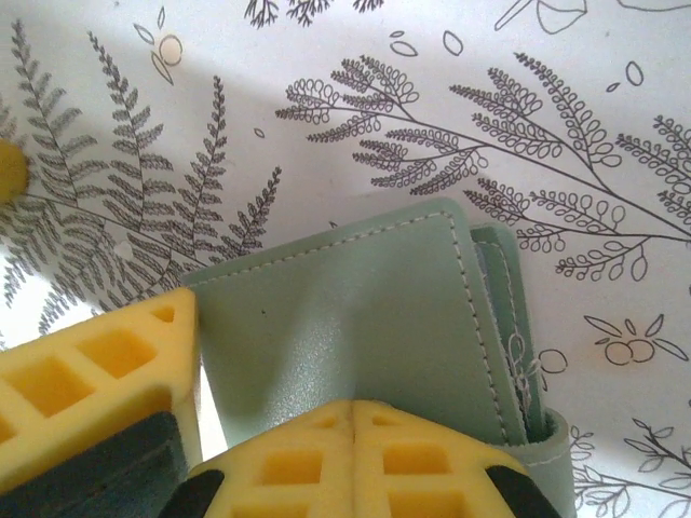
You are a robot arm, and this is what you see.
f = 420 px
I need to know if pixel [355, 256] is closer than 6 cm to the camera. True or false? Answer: false
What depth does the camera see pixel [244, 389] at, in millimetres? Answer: 97 mm
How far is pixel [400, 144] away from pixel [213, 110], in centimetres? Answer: 4.4 cm
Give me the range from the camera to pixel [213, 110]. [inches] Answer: 3.8 in
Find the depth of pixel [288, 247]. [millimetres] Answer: 84 mm
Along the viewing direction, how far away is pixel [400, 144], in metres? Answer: 0.084 m
